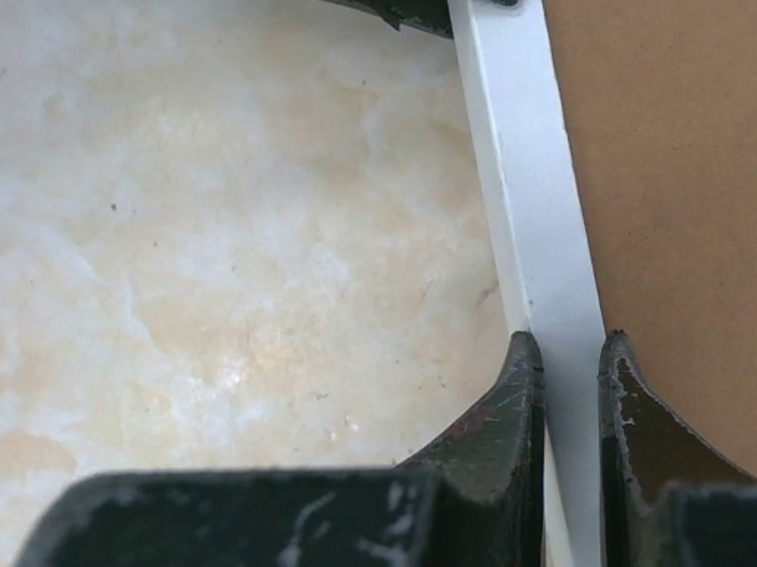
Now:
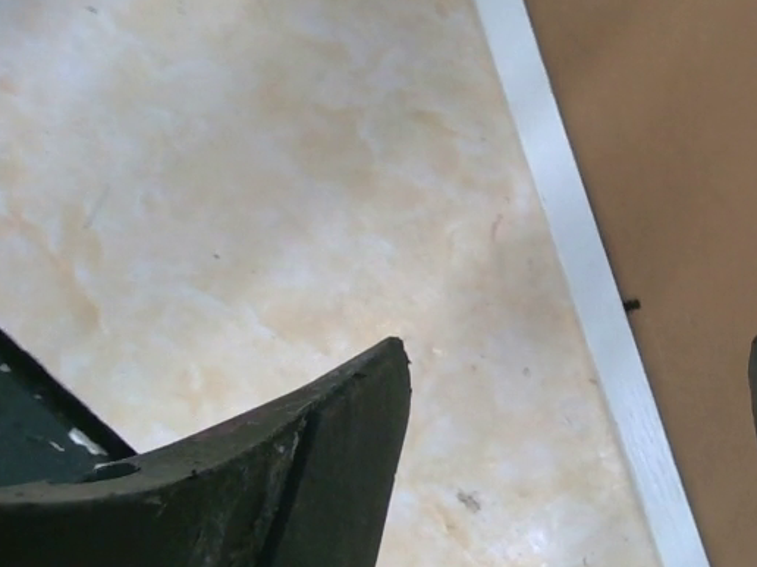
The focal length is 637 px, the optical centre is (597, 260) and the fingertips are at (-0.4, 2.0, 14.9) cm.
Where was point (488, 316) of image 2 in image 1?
[434, 400]
